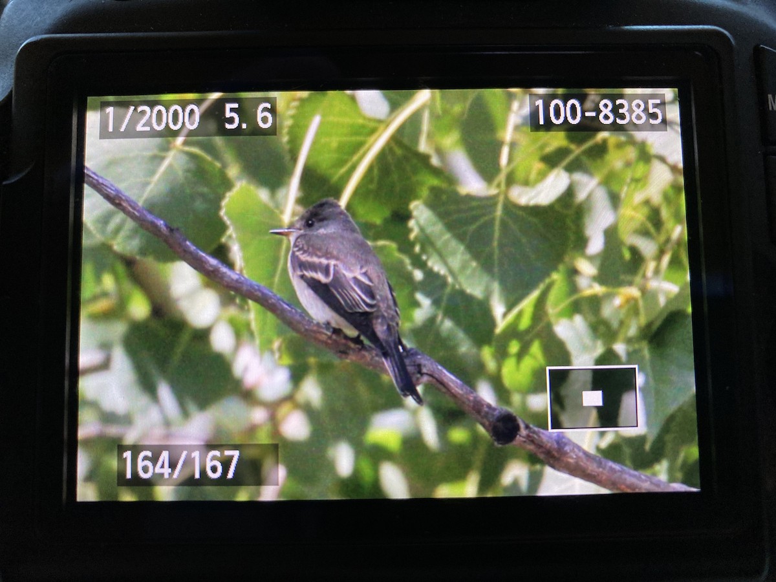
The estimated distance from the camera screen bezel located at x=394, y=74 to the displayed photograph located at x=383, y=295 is 0.02 m.
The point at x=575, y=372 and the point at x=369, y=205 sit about 0.03 m from each other.
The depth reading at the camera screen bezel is 0.09 m.
